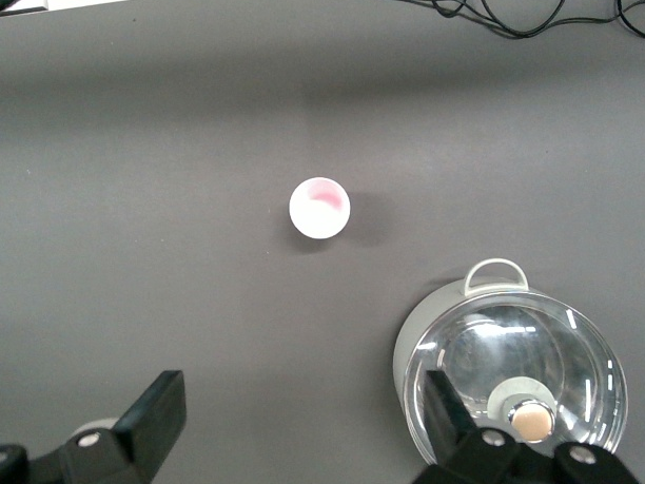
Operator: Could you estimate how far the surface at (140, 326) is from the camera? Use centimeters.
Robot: 62.2 cm
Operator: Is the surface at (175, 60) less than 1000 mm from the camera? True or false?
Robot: true
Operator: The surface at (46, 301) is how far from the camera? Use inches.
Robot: 25.1 in
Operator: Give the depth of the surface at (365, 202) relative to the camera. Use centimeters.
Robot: 58.9 cm
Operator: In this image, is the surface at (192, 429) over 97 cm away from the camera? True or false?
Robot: false
